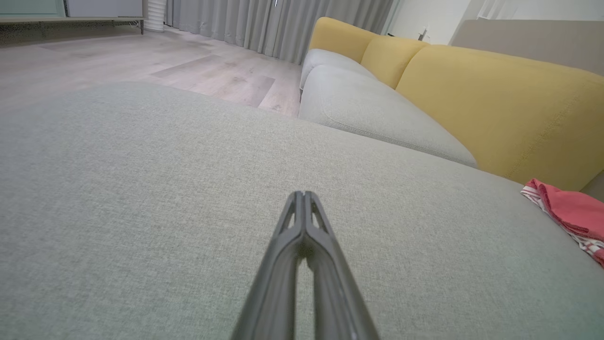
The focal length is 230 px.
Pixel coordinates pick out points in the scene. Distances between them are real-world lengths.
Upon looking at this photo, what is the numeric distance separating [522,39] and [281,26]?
2.916m

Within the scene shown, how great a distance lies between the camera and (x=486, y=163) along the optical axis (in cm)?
74.6

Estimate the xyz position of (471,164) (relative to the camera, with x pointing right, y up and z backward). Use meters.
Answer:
(0.534, 0.051, -0.714)

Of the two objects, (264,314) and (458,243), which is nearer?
(264,314)

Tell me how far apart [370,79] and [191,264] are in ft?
4.808

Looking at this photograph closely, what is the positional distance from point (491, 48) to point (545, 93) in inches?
33.43

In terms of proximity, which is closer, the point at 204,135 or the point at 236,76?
the point at 204,135

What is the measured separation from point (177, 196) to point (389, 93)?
1186 millimetres

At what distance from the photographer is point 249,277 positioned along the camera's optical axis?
0.164m

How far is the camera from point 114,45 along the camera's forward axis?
1.762 metres

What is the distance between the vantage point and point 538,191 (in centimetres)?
43.6

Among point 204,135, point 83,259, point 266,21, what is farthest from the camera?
point 266,21

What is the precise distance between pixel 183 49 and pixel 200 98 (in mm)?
2401

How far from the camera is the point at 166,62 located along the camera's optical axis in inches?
69.05

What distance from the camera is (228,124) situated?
33.1 centimetres

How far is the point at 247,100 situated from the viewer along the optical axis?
156.2cm

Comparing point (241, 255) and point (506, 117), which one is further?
point (506, 117)

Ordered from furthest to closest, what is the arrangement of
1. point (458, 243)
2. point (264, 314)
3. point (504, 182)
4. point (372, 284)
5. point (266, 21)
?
point (266, 21) → point (504, 182) → point (458, 243) → point (372, 284) → point (264, 314)

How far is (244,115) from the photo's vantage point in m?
0.384

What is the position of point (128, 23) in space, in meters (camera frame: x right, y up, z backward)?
(-1.913, 1.734, -2.435)

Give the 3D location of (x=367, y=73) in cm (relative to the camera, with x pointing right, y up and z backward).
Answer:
(50.0, 81.7, -175.1)

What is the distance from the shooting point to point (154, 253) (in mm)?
158

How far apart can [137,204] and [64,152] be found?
0.345ft
